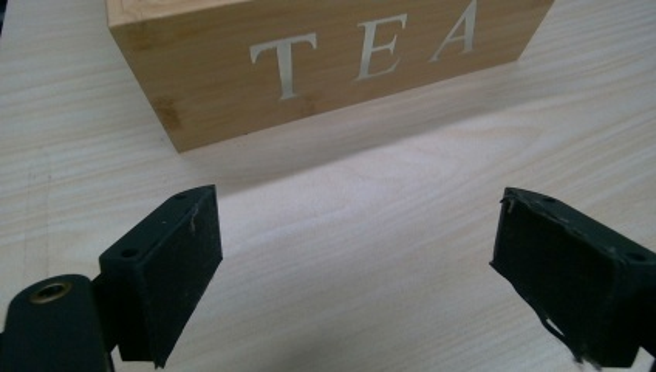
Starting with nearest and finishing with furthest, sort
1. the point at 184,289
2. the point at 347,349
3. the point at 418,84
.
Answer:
the point at 184,289 → the point at 347,349 → the point at 418,84

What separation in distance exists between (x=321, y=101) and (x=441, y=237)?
9.6 cm

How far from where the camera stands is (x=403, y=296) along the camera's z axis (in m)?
0.145

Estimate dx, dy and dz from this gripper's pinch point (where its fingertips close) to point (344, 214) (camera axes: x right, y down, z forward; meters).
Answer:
(-0.002, 0.008, 0.052)

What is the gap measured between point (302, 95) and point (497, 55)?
0.438ft

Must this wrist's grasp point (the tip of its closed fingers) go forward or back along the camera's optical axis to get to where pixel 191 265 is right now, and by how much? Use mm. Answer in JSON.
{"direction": "back", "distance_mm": 35}

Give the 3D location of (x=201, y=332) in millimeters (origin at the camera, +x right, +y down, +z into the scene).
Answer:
(-50, 59, 134)

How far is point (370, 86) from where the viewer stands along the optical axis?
0.632 ft

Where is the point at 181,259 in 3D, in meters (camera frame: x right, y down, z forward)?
(-0.032, 0.016, 0.074)

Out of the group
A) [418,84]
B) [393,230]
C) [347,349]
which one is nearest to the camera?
[347,349]

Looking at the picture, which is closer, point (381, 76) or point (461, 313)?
point (461, 313)

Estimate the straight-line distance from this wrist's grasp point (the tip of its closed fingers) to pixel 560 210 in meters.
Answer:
0.056

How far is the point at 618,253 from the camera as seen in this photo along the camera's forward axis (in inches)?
2.45

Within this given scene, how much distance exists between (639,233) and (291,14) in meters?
0.197

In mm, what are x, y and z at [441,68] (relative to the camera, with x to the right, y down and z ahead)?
(70, -71, 204)

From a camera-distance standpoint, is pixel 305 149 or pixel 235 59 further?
pixel 305 149

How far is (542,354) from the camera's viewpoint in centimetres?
13.5

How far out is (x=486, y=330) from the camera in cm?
13.9

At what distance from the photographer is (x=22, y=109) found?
19.1 cm

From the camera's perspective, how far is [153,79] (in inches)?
5.46

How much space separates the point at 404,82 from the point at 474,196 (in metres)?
0.079

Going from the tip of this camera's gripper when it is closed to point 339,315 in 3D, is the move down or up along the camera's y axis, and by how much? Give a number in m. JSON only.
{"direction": "down", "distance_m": 0.048}

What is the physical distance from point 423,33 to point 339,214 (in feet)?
0.341

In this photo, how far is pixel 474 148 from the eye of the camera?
7.41 inches

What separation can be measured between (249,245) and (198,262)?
74mm

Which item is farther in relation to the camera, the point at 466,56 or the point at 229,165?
the point at 466,56

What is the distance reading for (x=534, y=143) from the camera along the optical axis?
7.57 inches
